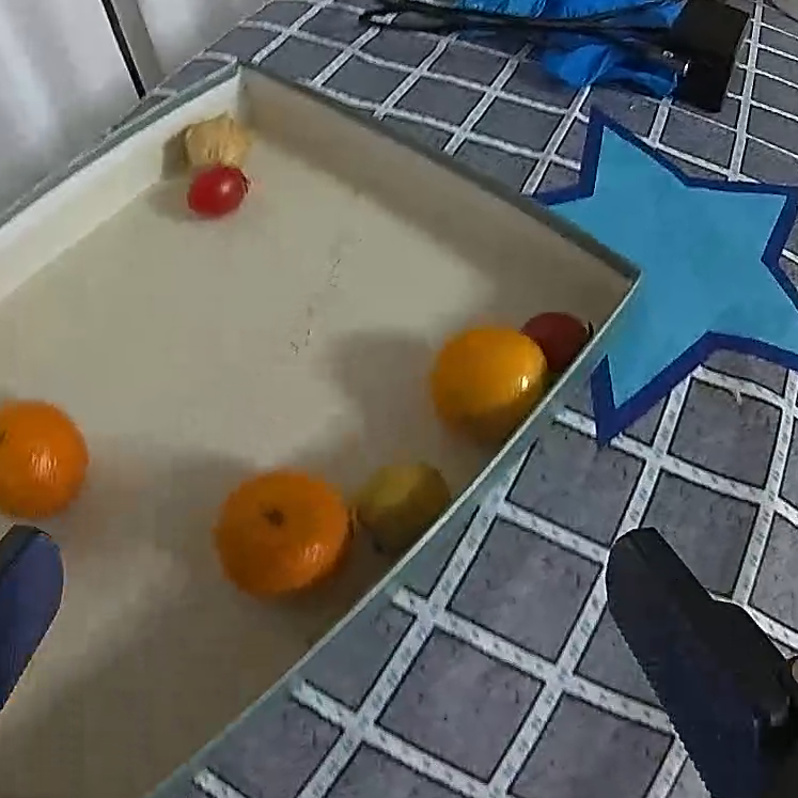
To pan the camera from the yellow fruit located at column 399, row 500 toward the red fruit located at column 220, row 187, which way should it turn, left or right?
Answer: left
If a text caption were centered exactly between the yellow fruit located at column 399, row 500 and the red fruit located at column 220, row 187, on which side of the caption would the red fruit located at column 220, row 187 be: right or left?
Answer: left
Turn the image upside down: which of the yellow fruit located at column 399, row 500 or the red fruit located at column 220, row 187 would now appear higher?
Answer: the yellow fruit
